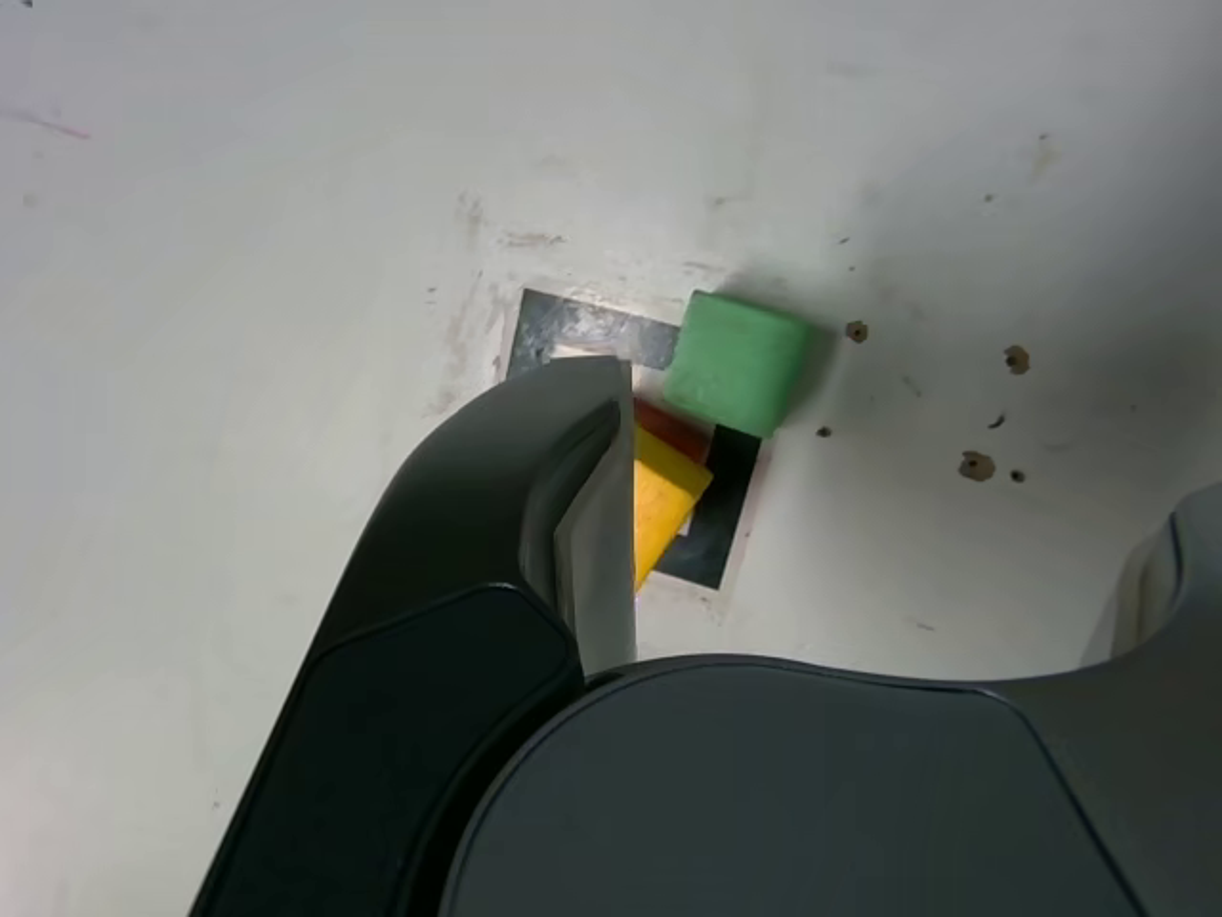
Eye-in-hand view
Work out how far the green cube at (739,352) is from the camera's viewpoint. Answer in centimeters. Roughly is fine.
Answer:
~24 centimeters
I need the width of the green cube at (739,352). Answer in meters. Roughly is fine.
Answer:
~0.04 meters
